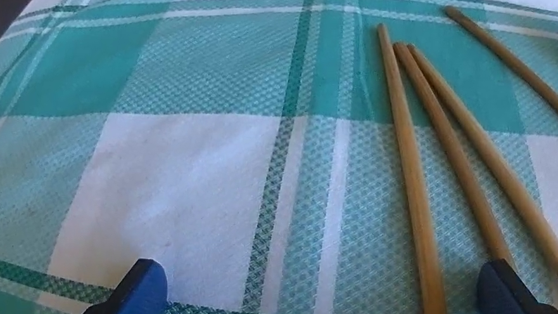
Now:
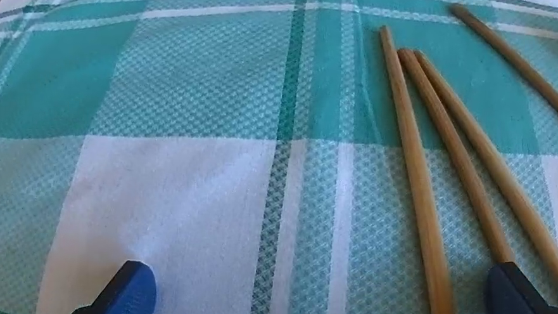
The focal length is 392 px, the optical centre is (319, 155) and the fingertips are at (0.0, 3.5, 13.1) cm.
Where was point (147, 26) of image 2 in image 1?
[169, 24]
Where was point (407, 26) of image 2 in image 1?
[403, 25]
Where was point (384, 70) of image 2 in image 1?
[380, 60]
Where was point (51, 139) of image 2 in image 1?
[76, 116]
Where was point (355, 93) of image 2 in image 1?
[353, 79]
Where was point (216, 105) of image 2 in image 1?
[229, 88]
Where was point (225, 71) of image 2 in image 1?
[238, 62]
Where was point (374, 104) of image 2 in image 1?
[369, 88]
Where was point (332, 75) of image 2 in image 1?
[333, 64]
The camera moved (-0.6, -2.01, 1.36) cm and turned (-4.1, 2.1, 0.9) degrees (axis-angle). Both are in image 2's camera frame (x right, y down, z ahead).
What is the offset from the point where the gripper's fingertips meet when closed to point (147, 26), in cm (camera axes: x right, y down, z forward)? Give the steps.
Same point in image 1: (169, 24)
Lens distortion: noticeable, but triangulation still works here
With the camera's turn undone = (169, 24) rotated by (4.1, -2.1, -0.9) degrees = (146, -8)
Shift in y = -8 − 26 = -34 px
Pixels from centre = -8 − 155 = -163 px
Depth = (focal length × move down − pixels from centre × move ahead) ÷ shift = (392 × (-2.01) − (-163) × 1.36) ÷ (-34) = (-787.92 − (-221.68)) ÷ (-34) = -566.24 ÷ (-34) = 16.7 cm
Right of the camera ≈ -8.1 cm
Down from the camera ≈ -6.1 cm
From the fingertips = (right, down, depth) − fingertips = (-8.1, -6.1, 16.7) − (0.0, 3.5, 13.1) = (-8.1, -9.6, 3.6) cm
Would the fingertips close on that exact spot? no
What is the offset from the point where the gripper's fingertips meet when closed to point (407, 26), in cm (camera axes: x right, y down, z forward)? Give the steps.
Same point in image 1: (403, 25)
Lens distortion: small
With the camera's turn undone = (403, 25) rotated by (4.1, -2.1, -0.9) degrees = (388, -7)
Shift in y = -7 − 26 = -33 px
Pixels from centre = -7 − 155 = -162 px
Depth = (focal length × move down − pixels from centre × move ahead) ÷ shift = (392 × (-2.01) − (-162) × 1.36) ÷ (-33) = (-787.92 − (-220.32)) ÷ (-33) = -567.6 ÷ (-33) = 17.2 cm
Right of the camera ≈ 4.1 cm
Down from the camera ≈ -6.0 cm
From the fingertips = (right, down, depth) − fingertips = (4.1, -6.0, 17.2) − (0.0, 3.5, 13.1) = (4.1, -9.5, 4.1) cm
Would the fingertips close on that exact spot? no
